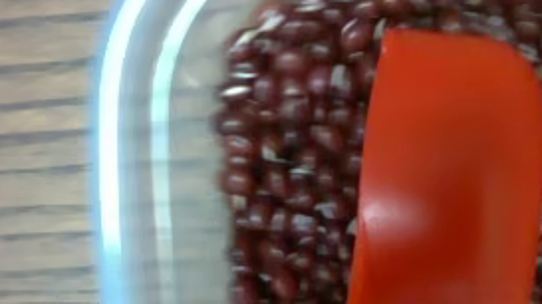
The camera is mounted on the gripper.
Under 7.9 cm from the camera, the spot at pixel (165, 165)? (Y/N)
N.
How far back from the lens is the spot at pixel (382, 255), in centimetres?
10.0 cm.
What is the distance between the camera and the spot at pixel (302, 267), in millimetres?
136 mm.
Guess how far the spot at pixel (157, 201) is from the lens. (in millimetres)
178 mm.
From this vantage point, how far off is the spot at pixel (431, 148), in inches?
3.9 in.
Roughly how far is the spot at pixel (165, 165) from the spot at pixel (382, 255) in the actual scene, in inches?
3.5 in.
